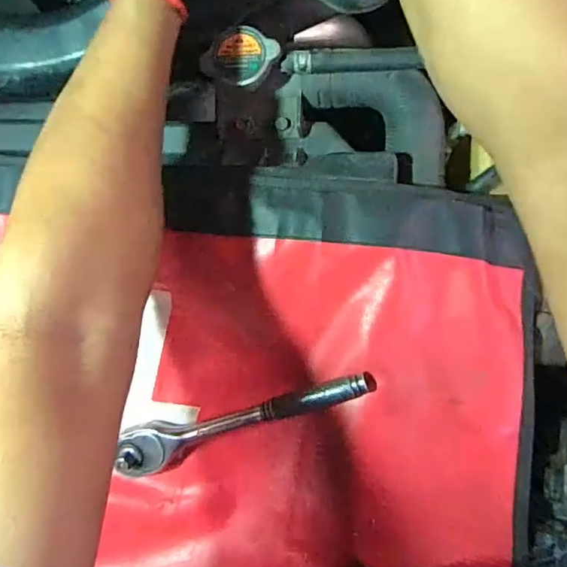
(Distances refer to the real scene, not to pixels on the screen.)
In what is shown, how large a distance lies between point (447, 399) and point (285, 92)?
0.256 m

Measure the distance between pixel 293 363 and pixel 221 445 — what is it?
8.7cm

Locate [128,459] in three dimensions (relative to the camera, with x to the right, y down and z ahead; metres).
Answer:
(-0.112, 0.126, 0.392)

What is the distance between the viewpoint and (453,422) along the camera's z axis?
1.228 feet

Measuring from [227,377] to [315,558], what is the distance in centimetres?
13.9

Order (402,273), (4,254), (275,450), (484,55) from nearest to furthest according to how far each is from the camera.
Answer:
1. (484,55)
2. (4,254)
3. (402,273)
4. (275,450)

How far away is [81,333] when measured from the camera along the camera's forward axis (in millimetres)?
254

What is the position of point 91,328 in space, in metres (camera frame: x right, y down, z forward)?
(-0.094, 0.021, 0.258)

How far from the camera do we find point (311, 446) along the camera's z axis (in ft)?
1.292

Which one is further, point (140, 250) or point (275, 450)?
point (275, 450)

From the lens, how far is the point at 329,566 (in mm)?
383

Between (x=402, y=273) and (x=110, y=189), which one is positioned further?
(x=402, y=273)

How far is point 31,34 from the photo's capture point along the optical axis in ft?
1.239

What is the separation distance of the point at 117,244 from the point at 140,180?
0.132ft

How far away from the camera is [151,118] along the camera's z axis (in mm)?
303

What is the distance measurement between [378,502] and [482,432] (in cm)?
8.7

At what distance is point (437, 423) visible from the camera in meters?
0.373

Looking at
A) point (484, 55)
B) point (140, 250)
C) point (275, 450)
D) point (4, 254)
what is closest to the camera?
point (484, 55)

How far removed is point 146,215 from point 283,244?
105 millimetres

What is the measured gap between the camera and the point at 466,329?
0.370 metres

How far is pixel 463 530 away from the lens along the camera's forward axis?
0.372 metres

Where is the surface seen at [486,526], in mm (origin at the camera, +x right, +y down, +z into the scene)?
(139, 165, 374)

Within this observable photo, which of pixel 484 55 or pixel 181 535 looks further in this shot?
pixel 181 535
